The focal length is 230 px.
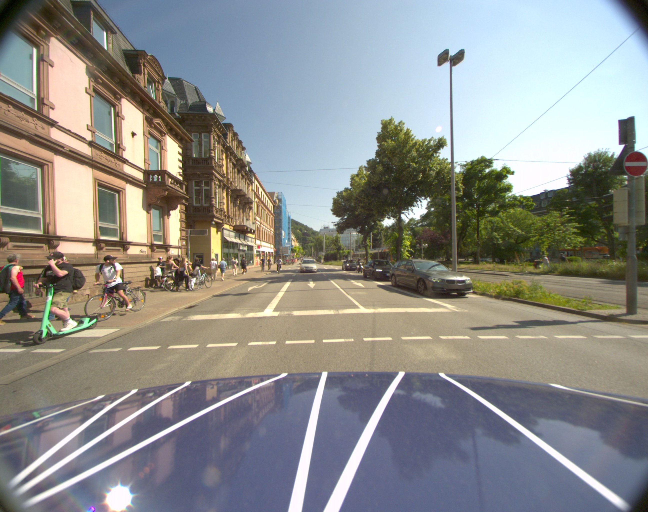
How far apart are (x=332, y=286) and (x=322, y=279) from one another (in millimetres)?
4427

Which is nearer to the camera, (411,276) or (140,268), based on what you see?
(411,276)

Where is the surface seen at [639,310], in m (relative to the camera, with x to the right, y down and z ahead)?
(9.25, 1.52, 6.69)

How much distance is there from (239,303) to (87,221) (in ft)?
22.7

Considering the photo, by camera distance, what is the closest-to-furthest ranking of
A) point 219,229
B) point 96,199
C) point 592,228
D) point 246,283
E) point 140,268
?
point 96,199 → point 140,268 → point 246,283 → point 219,229 → point 592,228

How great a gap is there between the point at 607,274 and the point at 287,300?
67.0ft

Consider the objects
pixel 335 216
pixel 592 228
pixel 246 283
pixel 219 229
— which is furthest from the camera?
pixel 592 228

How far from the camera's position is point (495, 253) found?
50930 mm

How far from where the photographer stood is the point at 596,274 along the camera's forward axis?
15.1 meters

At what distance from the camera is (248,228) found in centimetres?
2863

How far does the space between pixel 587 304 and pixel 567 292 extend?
402 cm

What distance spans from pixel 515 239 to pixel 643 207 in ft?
82.1

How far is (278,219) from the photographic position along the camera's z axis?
64962 millimetres

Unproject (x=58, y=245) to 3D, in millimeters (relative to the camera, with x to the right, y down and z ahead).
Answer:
(-9338, -461, 7957)

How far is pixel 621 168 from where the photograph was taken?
5.42 meters

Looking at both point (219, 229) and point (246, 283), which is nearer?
point (246, 283)

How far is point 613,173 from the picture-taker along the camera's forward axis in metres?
5.51

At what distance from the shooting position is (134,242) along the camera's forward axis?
11488 mm

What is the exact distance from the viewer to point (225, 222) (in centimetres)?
2433

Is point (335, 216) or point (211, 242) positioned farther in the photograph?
point (335, 216)

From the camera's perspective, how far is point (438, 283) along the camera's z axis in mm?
8475

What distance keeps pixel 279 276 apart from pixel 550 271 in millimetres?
22453

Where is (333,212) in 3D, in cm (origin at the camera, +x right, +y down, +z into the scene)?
(108, -569, 2837)
